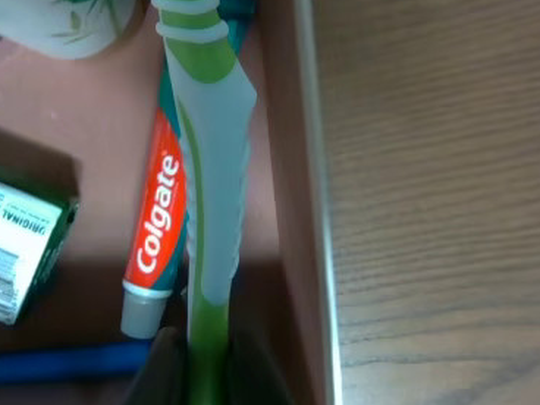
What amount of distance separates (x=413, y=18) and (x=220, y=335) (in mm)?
172

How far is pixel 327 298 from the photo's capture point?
12.3 cm

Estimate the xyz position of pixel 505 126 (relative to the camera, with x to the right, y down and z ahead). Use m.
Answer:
(0.098, -0.032, 0.217)

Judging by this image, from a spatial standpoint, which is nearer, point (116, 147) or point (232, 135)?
point (232, 135)

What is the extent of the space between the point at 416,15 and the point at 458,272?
112mm

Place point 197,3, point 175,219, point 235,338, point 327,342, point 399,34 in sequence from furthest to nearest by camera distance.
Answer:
1. point 399,34
2. point 175,219
3. point 327,342
4. point 235,338
5. point 197,3

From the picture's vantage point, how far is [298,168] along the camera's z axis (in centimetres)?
13.8

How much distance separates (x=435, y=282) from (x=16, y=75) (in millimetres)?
202

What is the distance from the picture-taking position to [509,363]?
0.235 m

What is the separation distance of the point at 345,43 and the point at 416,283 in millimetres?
109

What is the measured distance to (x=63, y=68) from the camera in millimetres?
187

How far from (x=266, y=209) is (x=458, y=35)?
107mm

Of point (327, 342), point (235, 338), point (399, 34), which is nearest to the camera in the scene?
point (235, 338)

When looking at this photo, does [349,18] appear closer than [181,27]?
No

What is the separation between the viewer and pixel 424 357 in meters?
0.230

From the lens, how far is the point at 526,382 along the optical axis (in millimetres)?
237

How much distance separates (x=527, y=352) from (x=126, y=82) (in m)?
0.214

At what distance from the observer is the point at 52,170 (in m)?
0.192

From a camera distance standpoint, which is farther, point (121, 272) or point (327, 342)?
point (121, 272)

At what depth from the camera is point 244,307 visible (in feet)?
0.697

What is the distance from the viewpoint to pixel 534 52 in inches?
8.41

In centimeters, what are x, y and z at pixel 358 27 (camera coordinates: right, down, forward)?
(3.6, -7.3, 20.3)

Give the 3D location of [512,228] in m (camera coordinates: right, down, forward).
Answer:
(0.103, 0.011, 0.225)
